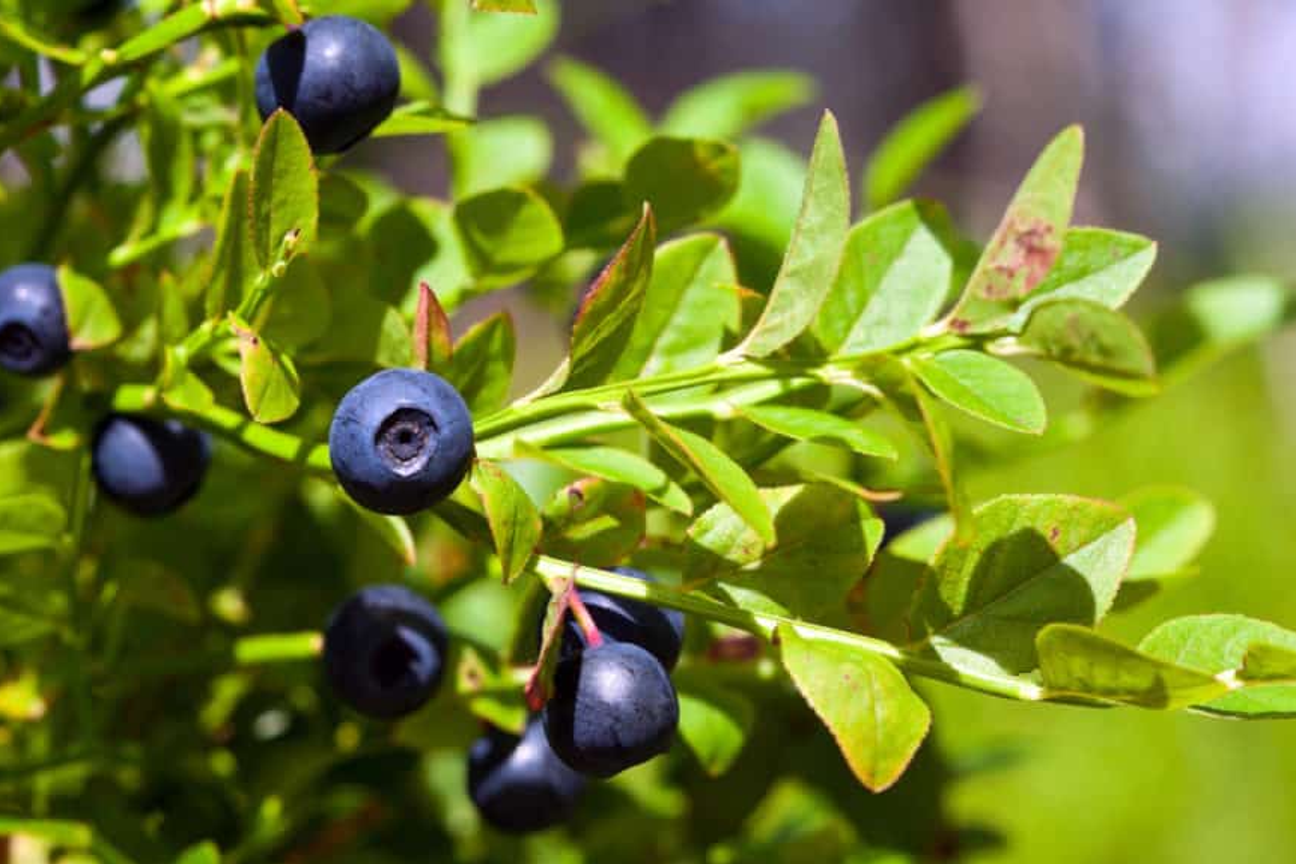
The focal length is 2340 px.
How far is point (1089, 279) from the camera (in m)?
0.139
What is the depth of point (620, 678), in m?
0.131
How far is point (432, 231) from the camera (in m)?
0.166
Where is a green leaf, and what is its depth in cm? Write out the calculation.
Location: (807, 249)
Opposite edges: (774, 351), (833, 116)
Apparent span = √((833 - 774)² + (351 - 116)²) = 242 px
Actual span ≈ 1.4 cm
Distance = focal length · actual span / apparent span = 2340 · 1.4 / 242 = 13.5 cm
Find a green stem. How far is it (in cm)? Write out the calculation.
Location: (771, 625)
Opposite edges: (535, 565), (1043, 694)
Apparent span = √((1043 - 535)² + (694 - 565)²) = 524 px
Actual span ≈ 2.9 cm
Distance = focal length · actual span / apparent span = 2340 · 2.9 / 524 = 13.0 cm
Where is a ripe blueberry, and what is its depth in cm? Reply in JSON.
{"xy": [401, 441], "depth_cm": 12.5}
